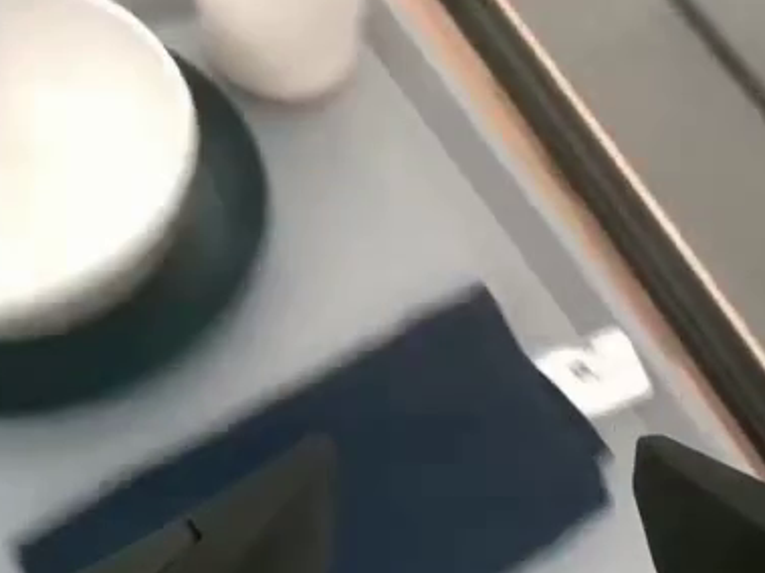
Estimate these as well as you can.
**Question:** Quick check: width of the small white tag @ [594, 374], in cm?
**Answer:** approx. 4.0cm

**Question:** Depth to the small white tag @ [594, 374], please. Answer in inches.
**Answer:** approx. 12.7in

